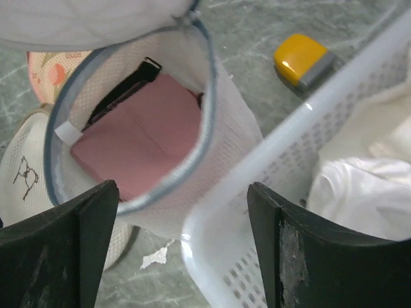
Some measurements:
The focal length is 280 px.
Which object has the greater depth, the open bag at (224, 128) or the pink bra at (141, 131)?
The pink bra.
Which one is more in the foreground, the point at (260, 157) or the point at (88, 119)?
The point at (260, 157).
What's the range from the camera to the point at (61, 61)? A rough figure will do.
0.36 m.
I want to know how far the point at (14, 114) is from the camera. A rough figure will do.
0.40 m.
